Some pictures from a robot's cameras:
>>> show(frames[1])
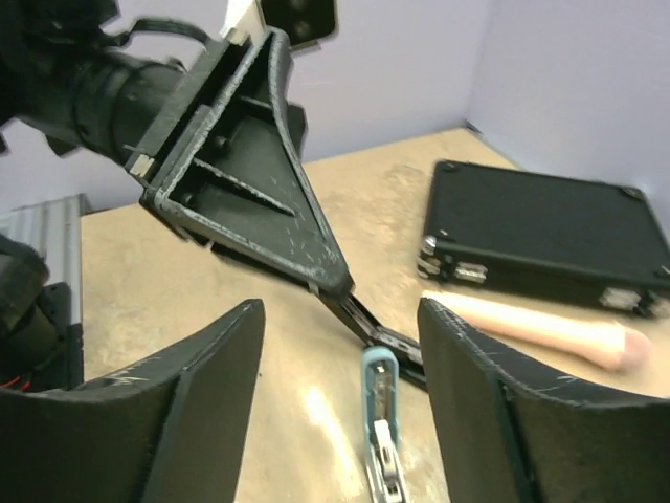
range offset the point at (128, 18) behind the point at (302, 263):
341 millimeters
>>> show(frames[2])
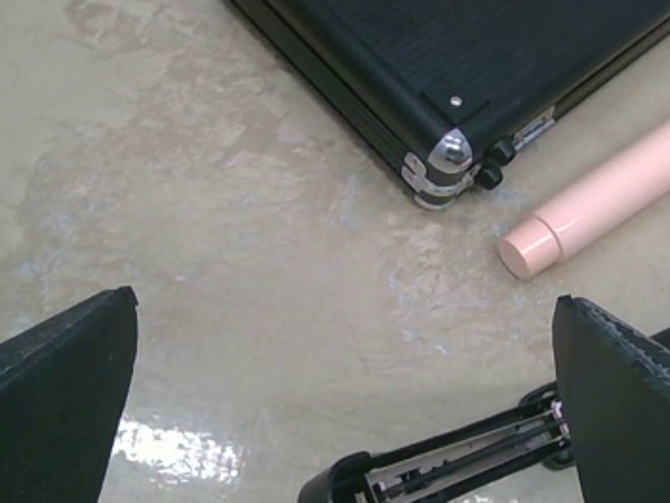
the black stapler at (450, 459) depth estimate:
264 millimeters
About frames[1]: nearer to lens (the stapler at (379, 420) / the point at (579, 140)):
the stapler at (379, 420)
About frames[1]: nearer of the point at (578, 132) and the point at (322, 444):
the point at (322, 444)
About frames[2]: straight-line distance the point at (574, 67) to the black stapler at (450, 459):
211 millimeters
